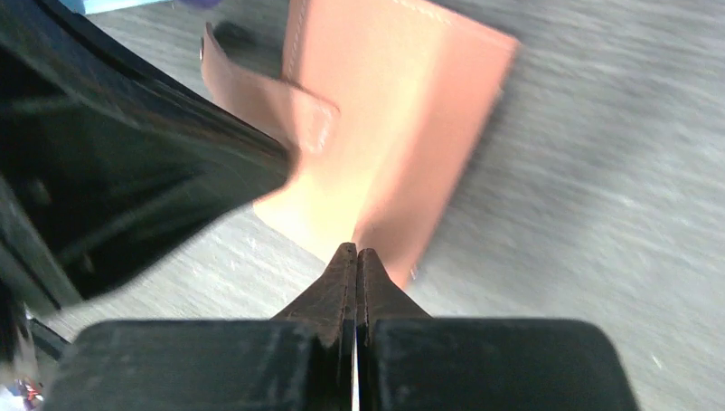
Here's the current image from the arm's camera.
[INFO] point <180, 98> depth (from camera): 11.2 cm
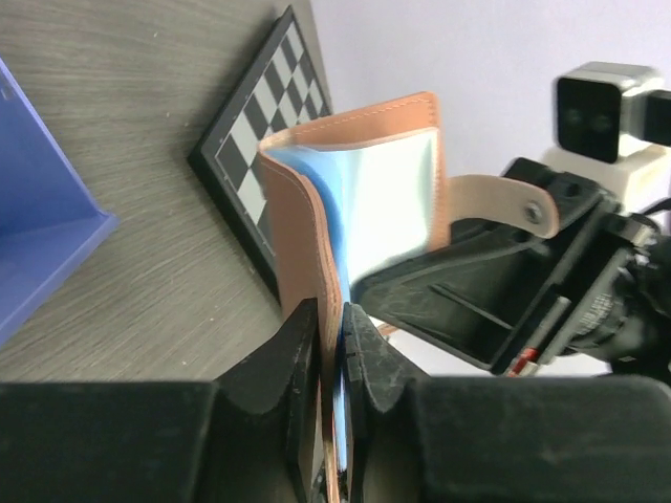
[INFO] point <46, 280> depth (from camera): 13.6 cm
